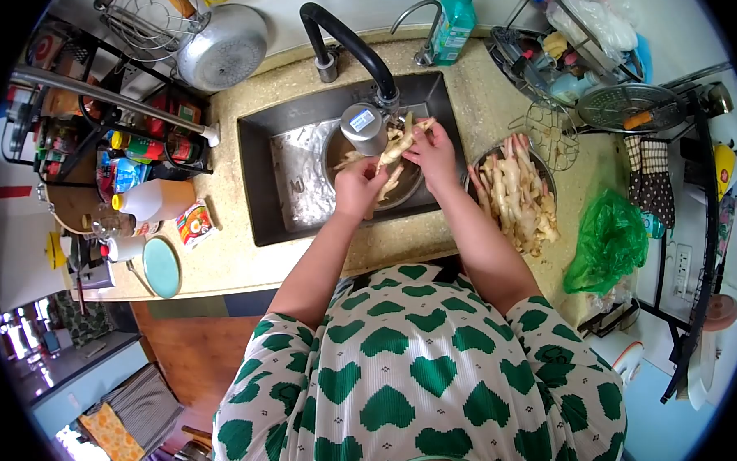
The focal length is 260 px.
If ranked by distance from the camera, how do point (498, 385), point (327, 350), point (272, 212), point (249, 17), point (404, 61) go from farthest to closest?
1. point (272, 212)
2. point (404, 61)
3. point (249, 17)
4. point (327, 350)
5. point (498, 385)

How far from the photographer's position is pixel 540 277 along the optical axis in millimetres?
594

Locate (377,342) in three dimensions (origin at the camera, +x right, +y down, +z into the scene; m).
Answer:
(0.009, 0.117, 0.247)

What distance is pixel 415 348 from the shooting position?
237 mm

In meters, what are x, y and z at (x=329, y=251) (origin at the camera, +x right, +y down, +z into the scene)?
(-0.066, 0.035, 0.424)

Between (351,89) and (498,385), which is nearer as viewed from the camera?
(498,385)

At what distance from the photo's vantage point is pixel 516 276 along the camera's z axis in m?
0.336

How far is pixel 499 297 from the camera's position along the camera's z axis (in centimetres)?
34.8

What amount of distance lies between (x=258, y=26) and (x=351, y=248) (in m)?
0.525

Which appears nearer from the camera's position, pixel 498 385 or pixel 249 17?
pixel 498 385

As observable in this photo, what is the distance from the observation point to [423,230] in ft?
1.910

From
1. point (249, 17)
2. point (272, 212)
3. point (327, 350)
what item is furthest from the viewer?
point (272, 212)

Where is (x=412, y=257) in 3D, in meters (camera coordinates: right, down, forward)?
(0.104, 0.063, 0.586)

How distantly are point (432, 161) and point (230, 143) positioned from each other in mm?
514

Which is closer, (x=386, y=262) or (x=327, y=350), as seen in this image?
(x=327, y=350)

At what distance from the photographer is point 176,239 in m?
0.606

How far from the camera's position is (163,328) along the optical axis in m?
1.532

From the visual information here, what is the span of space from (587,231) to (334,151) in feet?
2.686

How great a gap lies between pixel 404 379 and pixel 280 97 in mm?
646

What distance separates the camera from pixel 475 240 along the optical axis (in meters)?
0.376

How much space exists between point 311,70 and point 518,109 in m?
0.562

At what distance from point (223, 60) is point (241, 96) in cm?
24.9

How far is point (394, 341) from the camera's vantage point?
24.5 cm
